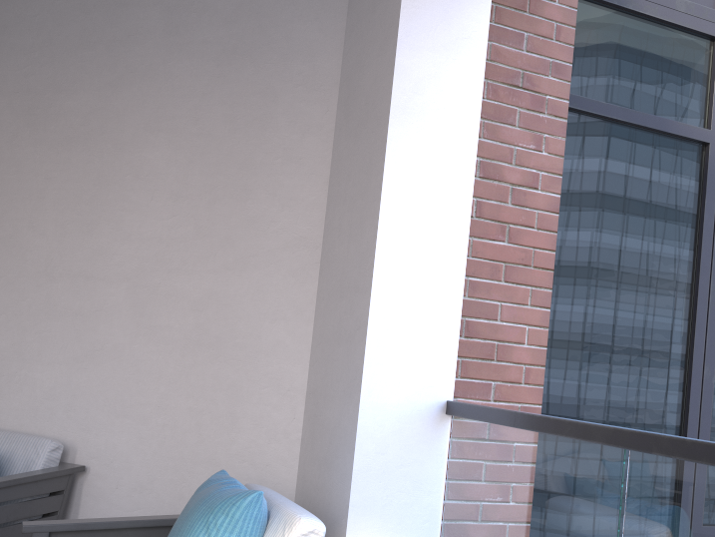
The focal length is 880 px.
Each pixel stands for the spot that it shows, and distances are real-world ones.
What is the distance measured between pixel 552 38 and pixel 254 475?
6.76 ft

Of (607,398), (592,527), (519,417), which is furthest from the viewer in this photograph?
(607,398)

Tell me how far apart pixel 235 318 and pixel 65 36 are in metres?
1.65

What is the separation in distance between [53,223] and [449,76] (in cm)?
203

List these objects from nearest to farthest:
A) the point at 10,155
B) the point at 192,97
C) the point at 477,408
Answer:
the point at 477,408, the point at 192,97, the point at 10,155

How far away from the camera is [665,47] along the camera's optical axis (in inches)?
154

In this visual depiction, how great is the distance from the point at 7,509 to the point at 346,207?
176 cm

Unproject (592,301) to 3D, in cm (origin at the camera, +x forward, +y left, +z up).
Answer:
(369, -100, -14)

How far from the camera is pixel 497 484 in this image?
273cm

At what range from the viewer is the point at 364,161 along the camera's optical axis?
128 inches

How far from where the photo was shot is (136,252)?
12.9 feet

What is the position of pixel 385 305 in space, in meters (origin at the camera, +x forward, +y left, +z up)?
(3.02, -0.10, -0.13)

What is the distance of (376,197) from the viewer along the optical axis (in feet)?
10.1

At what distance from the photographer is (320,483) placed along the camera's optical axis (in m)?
3.21

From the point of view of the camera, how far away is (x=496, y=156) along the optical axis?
10.5 ft

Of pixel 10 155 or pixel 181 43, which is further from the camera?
pixel 10 155

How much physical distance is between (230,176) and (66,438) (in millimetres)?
1368

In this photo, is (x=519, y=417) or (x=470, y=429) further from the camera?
(x=470, y=429)

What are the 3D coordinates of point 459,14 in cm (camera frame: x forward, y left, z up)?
(319, -37, 91)

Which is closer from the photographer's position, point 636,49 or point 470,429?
point 470,429

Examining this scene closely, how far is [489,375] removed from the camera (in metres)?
3.15

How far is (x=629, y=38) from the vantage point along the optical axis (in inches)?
151

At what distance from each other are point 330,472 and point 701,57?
8.26ft
